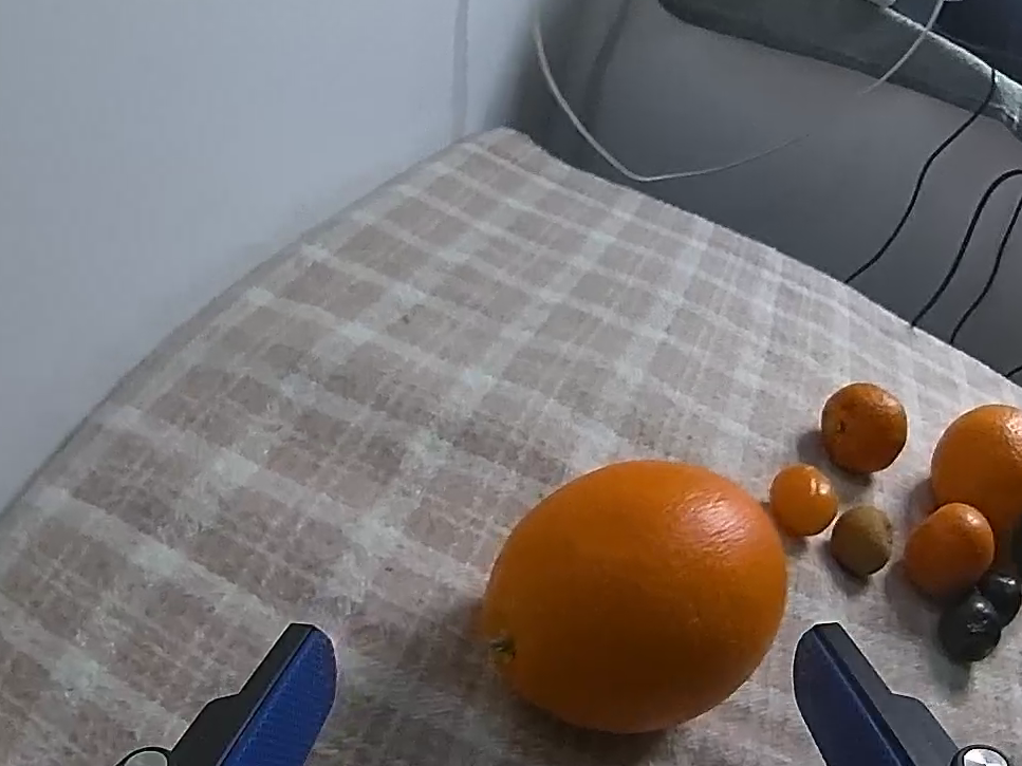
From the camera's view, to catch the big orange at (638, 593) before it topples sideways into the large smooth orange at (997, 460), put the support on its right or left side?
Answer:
Right
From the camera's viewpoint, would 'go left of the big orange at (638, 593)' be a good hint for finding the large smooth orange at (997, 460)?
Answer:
No
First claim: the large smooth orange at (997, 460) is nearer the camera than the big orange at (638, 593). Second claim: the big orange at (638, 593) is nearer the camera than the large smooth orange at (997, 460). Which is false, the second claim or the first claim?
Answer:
The first claim
